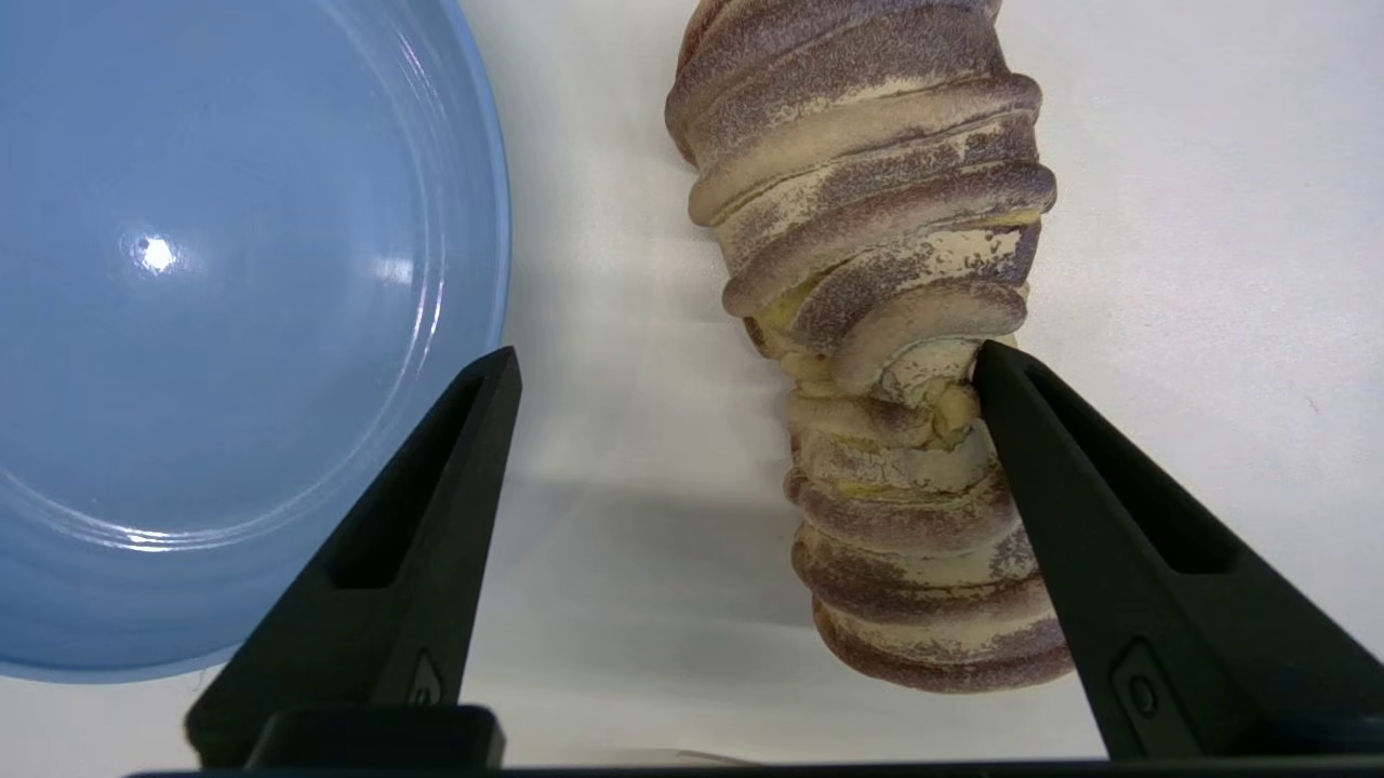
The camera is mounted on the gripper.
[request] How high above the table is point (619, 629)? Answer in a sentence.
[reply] It's 0 cm up.
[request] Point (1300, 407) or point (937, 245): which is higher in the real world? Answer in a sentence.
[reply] Point (937, 245) is higher.
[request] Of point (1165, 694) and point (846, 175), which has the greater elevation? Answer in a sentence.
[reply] It's point (1165, 694).
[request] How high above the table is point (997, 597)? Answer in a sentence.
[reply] It's 4 cm up.
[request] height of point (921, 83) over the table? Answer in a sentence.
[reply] Its height is 5 cm.
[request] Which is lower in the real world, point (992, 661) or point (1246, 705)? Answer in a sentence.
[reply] Point (992, 661) is lower.
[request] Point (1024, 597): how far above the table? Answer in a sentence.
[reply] It's 4 cm up.
